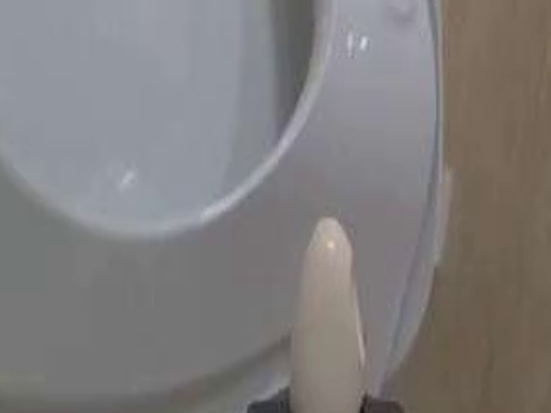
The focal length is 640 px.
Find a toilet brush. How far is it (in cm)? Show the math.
Location: (328, 332)
Edges: (293, 355), (367, 355)
Size in pixels = 367 - 293 = 74 px
Actual size ~ 2.2 cm
Distance = focal length * actual size / size in pixels = 640 * 2.2 / 74 = 19.0 cm
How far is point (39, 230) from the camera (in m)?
0.259
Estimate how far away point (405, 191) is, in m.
0.368
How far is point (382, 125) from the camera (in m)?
0.353
